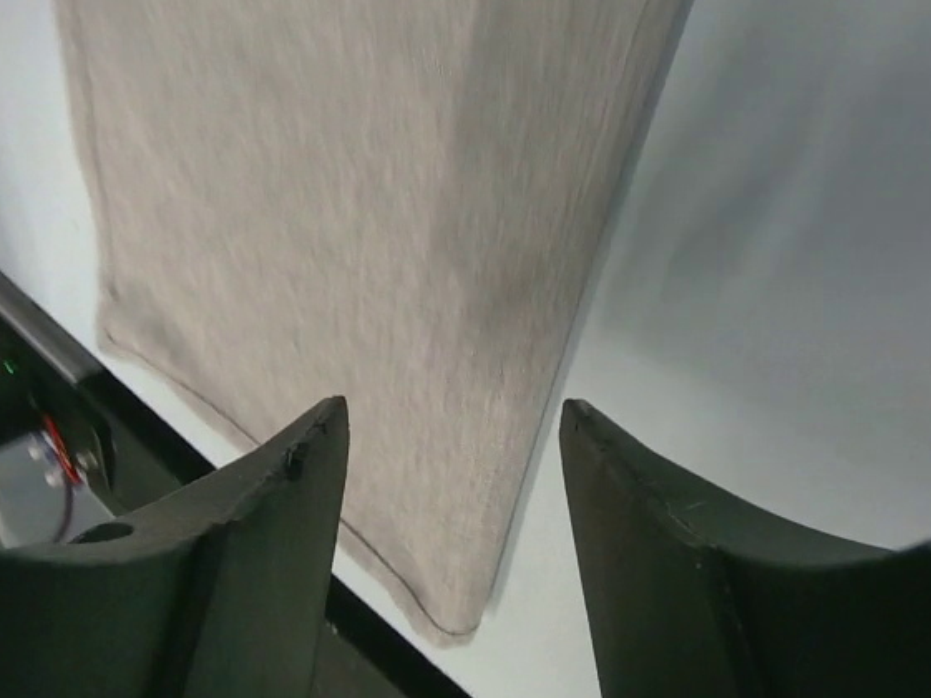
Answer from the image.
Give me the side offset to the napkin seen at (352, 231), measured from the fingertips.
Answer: 33 millimeters to the left.
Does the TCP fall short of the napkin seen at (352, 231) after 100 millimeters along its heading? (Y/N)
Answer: N
